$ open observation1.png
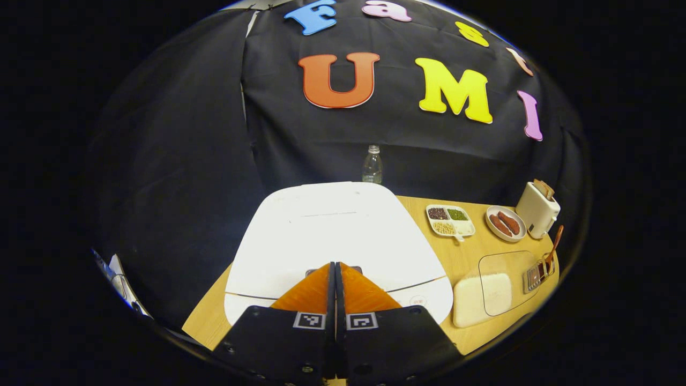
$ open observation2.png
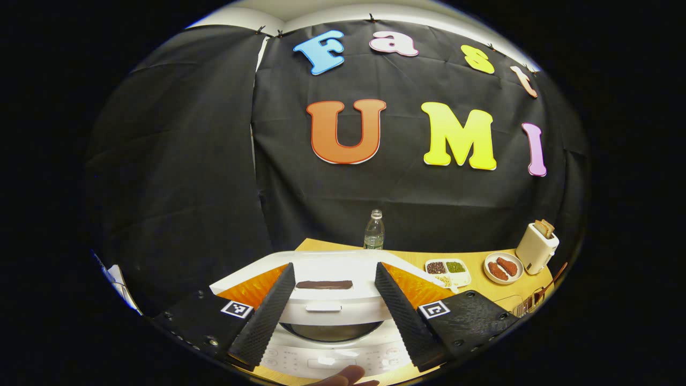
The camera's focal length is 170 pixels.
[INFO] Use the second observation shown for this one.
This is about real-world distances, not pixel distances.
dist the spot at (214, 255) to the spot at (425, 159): 96 centimetres.
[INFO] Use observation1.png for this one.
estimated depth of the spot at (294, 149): 67 centimetres.
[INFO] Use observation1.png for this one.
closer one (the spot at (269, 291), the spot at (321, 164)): The spot at (269, 291).
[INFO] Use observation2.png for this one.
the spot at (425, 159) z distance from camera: 57 centimetres.
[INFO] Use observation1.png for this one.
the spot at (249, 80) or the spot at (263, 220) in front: The spot at (263, 220).
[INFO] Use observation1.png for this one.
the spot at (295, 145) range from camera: 65 centimetres.
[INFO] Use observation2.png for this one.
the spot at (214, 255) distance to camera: 53 centimetres.
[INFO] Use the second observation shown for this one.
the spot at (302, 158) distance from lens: 67 centimetres.
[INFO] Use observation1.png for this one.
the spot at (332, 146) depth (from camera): 64 centimetres.
